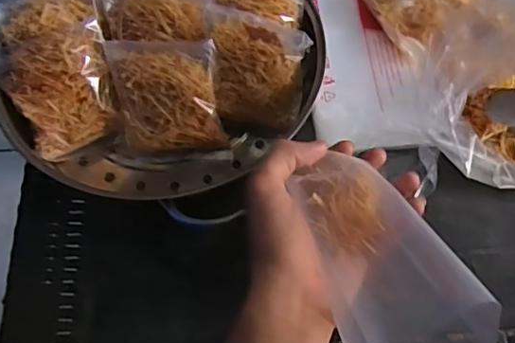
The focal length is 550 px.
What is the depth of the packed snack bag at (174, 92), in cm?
44.4
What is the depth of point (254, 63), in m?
0.433
